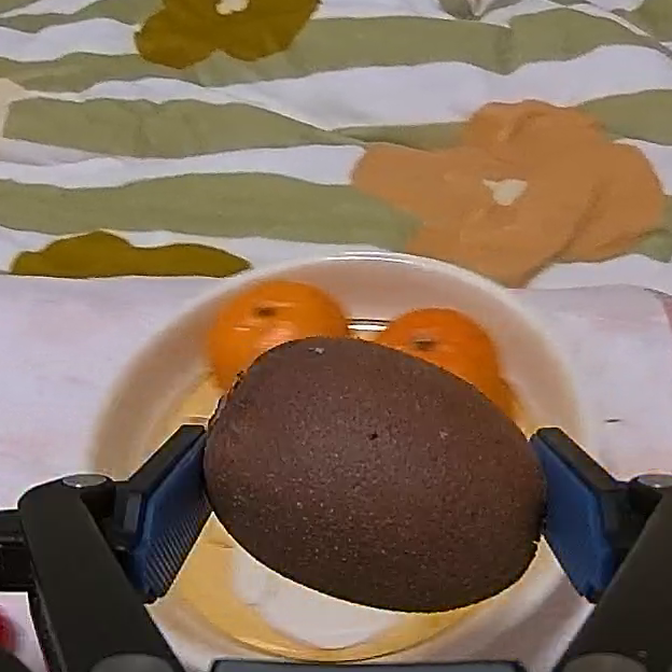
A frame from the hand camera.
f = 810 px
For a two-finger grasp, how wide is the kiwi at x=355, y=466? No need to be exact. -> 6 cm
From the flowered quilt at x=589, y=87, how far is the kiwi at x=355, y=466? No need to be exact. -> 72 cm
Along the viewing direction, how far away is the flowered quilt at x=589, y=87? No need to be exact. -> 77 cm
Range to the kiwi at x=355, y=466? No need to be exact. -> 12 cm
